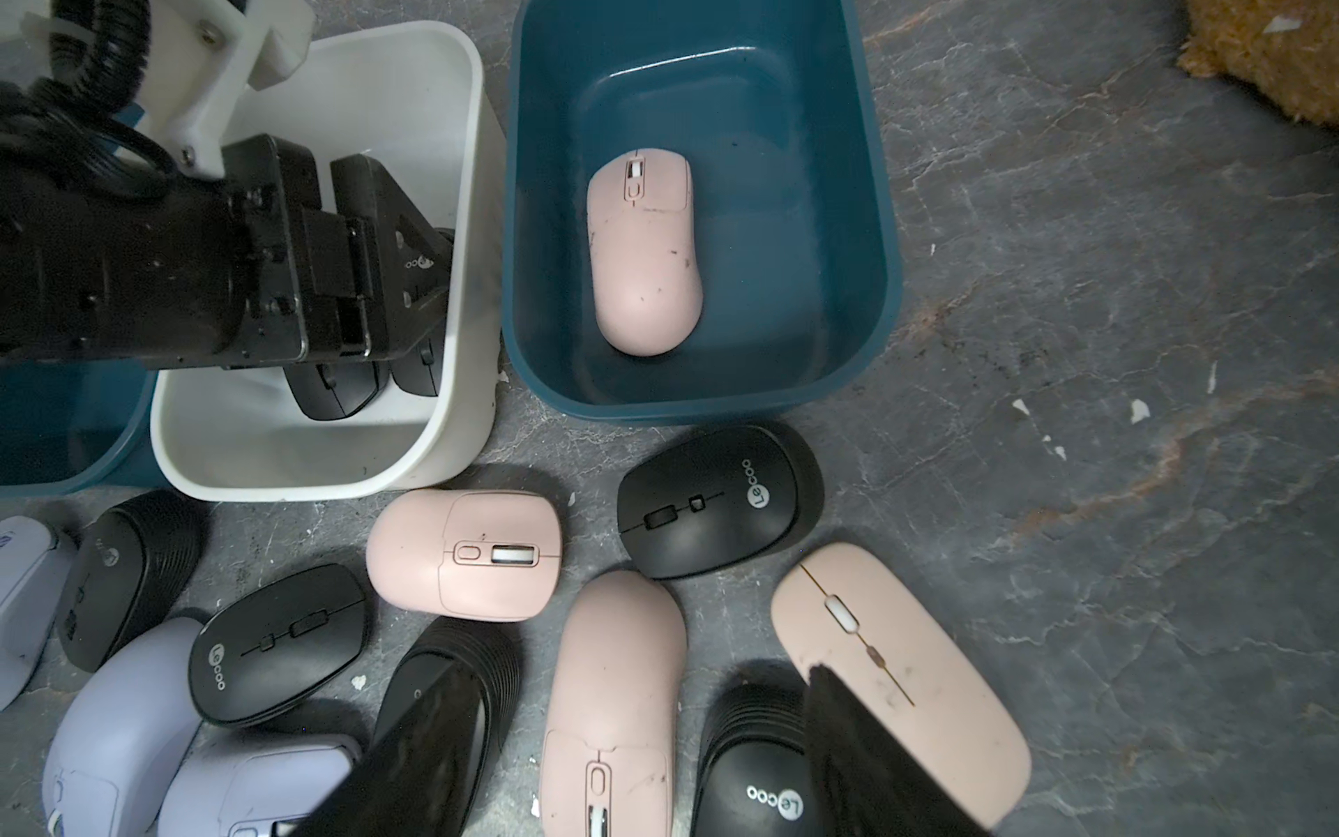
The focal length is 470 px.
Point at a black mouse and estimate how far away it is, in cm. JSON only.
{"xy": [722, 498], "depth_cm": 20.9}
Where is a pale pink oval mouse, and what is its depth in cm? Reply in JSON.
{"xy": [462, 550], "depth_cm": 21.9}
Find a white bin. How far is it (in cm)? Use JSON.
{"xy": [383, 94], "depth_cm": 29.0}
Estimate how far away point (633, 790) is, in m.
0.187
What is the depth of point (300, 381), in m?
0.261
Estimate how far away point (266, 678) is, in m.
0.231
